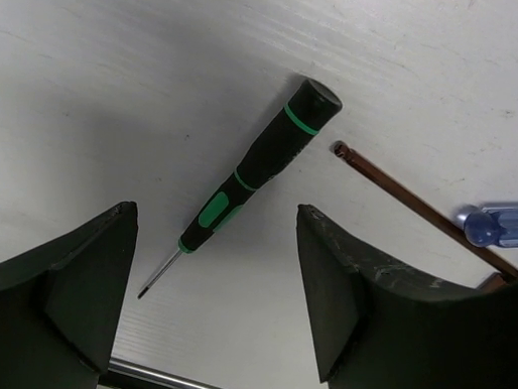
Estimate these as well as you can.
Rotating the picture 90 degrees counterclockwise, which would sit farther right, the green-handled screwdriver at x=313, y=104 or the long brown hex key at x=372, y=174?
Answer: the long brown hex key
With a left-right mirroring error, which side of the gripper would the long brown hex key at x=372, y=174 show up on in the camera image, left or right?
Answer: left
